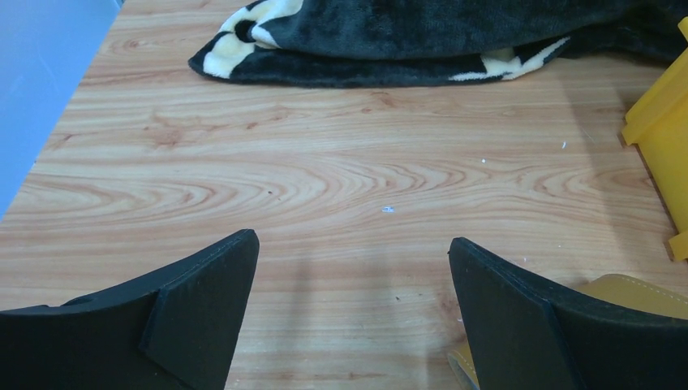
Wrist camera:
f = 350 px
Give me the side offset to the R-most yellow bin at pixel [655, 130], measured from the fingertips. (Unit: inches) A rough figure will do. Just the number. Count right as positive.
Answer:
8
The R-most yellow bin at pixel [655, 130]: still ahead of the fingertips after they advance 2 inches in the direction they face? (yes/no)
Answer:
Yes.
